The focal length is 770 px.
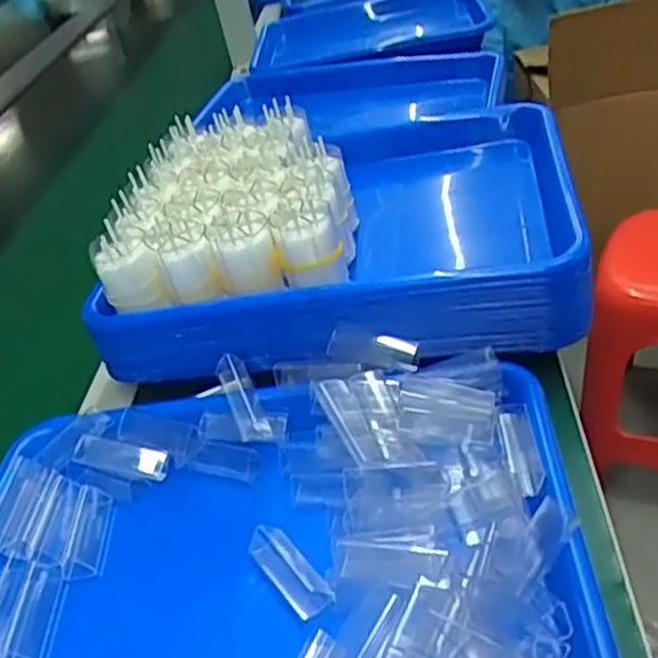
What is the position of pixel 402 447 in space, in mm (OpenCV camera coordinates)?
(40, 64, 417)

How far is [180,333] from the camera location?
488 mm

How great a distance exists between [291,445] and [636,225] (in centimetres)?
88.8

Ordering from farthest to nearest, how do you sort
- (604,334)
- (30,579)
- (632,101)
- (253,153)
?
(632,101) > (604,334) > (253,153) > (30,579)

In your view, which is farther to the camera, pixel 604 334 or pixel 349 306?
pixel 604 334

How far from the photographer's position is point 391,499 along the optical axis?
16.00 inches

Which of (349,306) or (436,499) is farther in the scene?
(349,306)

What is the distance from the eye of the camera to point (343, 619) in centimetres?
37.1

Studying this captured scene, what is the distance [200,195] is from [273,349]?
0.397ft

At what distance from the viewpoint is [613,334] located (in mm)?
1101

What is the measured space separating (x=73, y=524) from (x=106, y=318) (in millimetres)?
132

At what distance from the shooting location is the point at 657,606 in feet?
4.119

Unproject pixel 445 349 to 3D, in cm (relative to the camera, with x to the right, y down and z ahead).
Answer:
(7.1, 1.2, 47.2)

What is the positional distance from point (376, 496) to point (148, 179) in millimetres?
294

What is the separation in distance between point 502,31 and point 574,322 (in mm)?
1109

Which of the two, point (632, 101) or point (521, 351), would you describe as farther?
point (632, 101)

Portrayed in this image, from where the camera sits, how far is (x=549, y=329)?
1.517 ft

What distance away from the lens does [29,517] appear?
1.458 ft

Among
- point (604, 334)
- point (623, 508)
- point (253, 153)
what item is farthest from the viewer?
point (623, 508)

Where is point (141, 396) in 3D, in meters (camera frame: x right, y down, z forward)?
(-0.132, 0.047, 0.548)

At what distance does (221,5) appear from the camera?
1026 millimetres

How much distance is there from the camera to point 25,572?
1.402 ft

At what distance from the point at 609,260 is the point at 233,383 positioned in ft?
2.540
